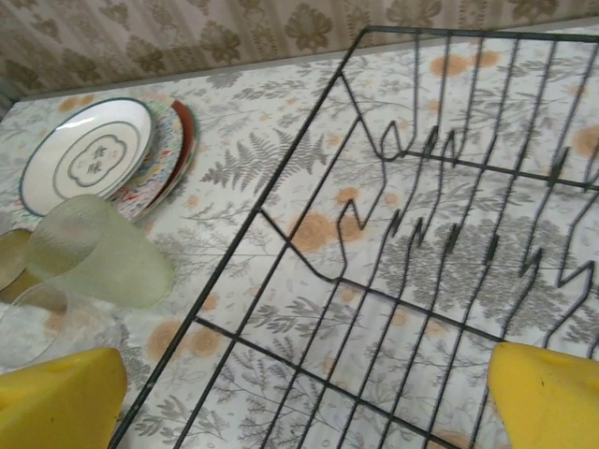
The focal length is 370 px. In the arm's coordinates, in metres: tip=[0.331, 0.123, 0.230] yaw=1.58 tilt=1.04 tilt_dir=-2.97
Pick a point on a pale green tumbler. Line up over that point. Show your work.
Pale green tumbler: pixel (99, 253)
Spot straight below the gripper: (385, 426)
Error right in the picture: about -0.194 m
Error up in the picture: about 0.117 m
Picture right, in the arm's axes = (cos(yaw), sin(yaw)) = (cos(1.58), sin(1.58)) = (-0.009, 1.000)
Picture up, in the arm's axes = (-sin(yaw), cos(yaw)) = (-1.000, -0.009)
Move = error right * picture right + error up * picture up = -0.194 * (-0.009, 1.000) + 0.117 * (-1.000, -0.009) = (-0.115, -0.195) m
New position = tip + move = (0.331, 0.123) + (-0.115, -0.195) = (0.216, -0.072) m
Distance to move = sqrt((-0.115)^2 + (-0.195)^2) = 0.226 m
Lined up to begin with (within 0.02 m)? 0.226 >= 0.02, so no
